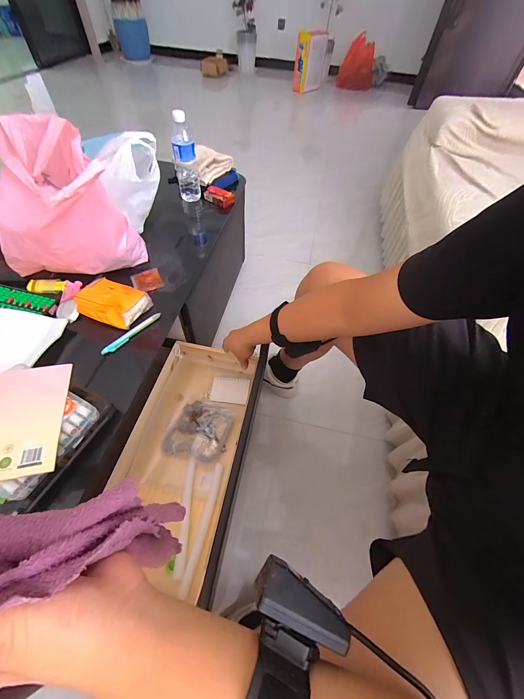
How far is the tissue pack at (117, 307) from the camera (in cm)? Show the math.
Opposite edges: (80, 290), (145, 312)
True span across the line of sight ≈ 14.6 cm
Span in pixels = √((145 − 80)² + (312 − 290)²) = 69 px
Focal length ≈ 280 px
Depth = focal length × true span / span in pixels = 280 × 14.6 / 69 = 59.2 cm
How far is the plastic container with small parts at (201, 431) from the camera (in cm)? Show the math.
Opposite edges: (209, 402), (193, 457)
True span across the line of sight ≈ 14.5 cm
Span in pixels = √((209 − 193)² + (457 − 402)²) = 57 px
Depth = focal length × true span / span in pixels = 280 × 14.5 / 57 = 71.2 cm
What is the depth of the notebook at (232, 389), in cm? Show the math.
Opposite edges: (211, 388), (248, 392)
True span across the line of sight ≈ 10.6 cm
Span in pixels = √((248 − 211)² + (392 − 388)²) = 37 px
Depth = focal length × true span / span in pixels = 280 × 10.6 / 37 = 80.2 cm
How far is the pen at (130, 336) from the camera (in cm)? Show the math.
Opposite edges: (102, 355), (161, 313)
True span across the line of sight ≈ 14.9 cm
Span in pixels = √((161 − 102)² + (355 − 313)²) = 72 px
Depth = focal length × true span / span in pixels = 280 × 14.9 / 72 = 57.9 cm
